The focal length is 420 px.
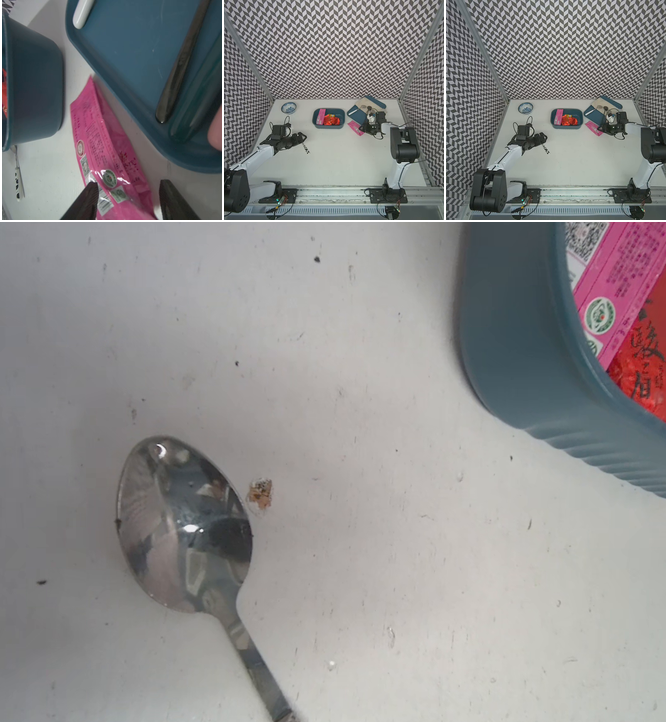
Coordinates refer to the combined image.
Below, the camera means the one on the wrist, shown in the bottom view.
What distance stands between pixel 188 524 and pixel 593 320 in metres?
0.20

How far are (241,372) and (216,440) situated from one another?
25mm

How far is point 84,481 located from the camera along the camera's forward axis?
5.04 inches

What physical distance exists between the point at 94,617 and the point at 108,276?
0.10 metres

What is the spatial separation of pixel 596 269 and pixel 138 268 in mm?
192

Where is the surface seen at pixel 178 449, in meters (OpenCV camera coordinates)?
(-0.043, -0.005, 0.120)

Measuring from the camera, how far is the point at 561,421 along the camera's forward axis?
7.49 inches

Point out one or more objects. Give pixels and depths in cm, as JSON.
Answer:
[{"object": "spoon", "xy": [182, 524], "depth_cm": 11.6}]

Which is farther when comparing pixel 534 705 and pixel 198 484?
pixel 534 705

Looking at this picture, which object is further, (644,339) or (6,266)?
(644,339)

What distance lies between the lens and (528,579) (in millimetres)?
219

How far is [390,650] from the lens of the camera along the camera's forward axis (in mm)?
172

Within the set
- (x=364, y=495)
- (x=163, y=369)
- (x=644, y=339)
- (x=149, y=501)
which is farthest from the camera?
(x=644, y=339)

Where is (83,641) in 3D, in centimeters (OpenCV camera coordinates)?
(-7.3, 4.7, 12.2)

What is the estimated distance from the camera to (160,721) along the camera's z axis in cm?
12.8

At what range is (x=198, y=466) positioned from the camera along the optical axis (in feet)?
0.40

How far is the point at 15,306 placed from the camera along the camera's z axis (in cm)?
12.7

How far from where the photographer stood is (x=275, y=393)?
0.532ft
